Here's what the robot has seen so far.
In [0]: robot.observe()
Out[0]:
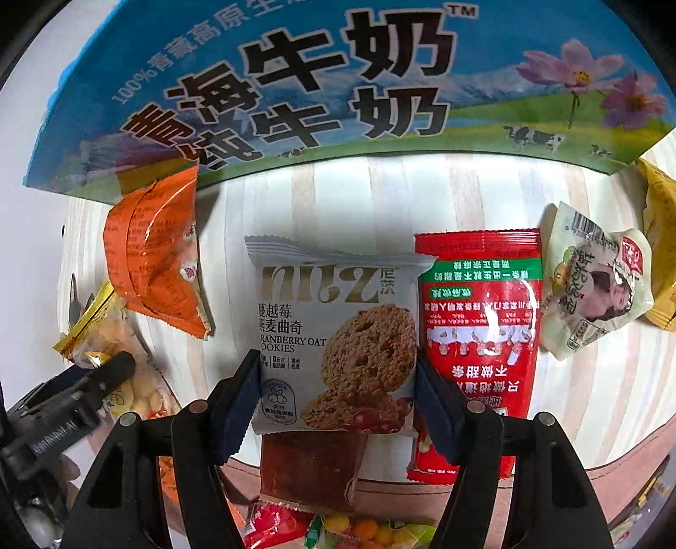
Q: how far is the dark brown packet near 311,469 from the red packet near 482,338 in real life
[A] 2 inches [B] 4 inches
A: B
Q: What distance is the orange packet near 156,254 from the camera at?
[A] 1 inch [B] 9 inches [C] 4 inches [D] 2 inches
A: C
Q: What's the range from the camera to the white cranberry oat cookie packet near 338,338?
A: 4 inches
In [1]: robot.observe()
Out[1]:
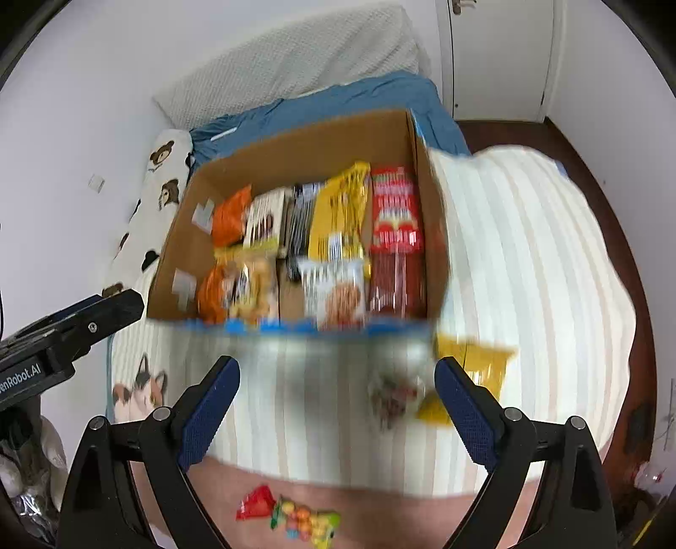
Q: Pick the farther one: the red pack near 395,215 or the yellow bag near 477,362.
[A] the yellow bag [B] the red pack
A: B
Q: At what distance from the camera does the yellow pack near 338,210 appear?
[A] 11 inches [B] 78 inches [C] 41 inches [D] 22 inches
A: A
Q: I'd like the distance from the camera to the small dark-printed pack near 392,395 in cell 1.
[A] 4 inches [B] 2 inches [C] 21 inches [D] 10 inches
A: D
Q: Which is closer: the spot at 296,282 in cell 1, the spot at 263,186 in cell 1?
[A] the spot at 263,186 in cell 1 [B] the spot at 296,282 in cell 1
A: B
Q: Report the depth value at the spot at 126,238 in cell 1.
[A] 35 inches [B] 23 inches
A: A
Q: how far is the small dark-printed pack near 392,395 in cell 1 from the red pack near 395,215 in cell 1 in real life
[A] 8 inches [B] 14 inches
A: A
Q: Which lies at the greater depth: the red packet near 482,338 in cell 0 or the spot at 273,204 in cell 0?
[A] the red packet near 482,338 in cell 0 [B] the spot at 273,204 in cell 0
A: B
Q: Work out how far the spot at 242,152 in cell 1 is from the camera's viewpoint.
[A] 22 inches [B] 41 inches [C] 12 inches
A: C
